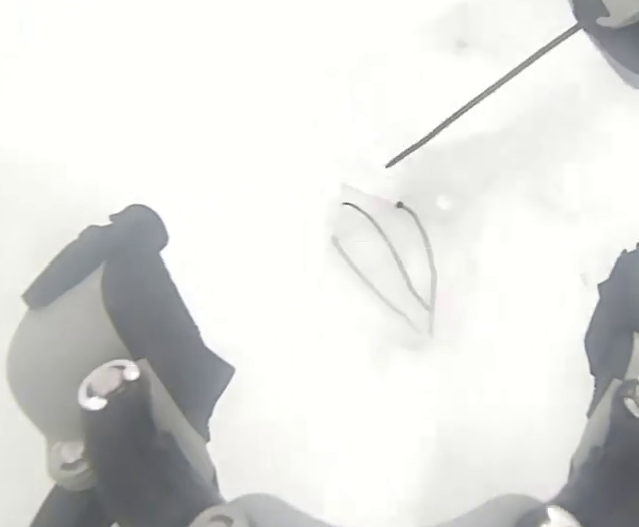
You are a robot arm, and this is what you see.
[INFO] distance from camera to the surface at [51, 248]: 0.273m
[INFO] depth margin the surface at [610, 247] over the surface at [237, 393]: 0.055m
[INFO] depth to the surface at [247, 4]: 0.312m
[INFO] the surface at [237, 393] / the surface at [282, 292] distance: 0.063m
